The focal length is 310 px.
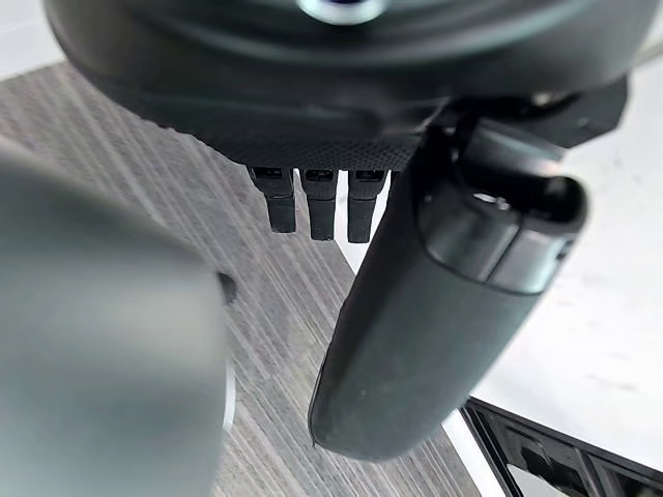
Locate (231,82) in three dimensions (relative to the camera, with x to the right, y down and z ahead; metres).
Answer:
(-0.016, -0.025, 0.043)

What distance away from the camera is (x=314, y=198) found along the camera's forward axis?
15.0 centimetres

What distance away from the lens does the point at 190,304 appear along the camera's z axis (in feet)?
0.27

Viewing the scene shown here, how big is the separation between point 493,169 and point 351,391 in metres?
0.05

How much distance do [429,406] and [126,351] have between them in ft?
0.28

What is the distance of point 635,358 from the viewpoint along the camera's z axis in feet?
0.90

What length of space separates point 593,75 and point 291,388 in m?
0.65

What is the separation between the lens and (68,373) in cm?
7.6

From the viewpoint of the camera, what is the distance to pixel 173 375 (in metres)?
0.09

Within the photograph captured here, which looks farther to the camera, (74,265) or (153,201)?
(153,201)

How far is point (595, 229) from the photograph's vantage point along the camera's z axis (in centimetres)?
24.2

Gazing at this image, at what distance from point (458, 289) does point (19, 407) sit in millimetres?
96

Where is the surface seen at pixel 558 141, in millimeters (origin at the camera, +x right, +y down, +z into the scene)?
(34, -19, 49)

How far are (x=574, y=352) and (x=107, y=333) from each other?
0.40 metres

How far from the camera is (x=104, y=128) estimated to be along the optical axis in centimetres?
52.7

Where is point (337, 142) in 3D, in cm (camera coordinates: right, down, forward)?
(-0.2, -3.2, 8.1)

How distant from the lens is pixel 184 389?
0.10 m

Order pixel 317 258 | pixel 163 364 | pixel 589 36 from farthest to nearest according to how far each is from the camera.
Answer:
pixel 317 258 → pixel 163 364 → pixel 589 36

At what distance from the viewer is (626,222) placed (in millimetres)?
222

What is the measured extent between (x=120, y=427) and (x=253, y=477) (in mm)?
615

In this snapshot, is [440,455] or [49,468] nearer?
[49,468]

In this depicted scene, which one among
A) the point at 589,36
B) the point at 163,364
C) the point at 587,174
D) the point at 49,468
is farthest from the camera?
the point at 587,174

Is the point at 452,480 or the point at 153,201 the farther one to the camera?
the point at 452,480
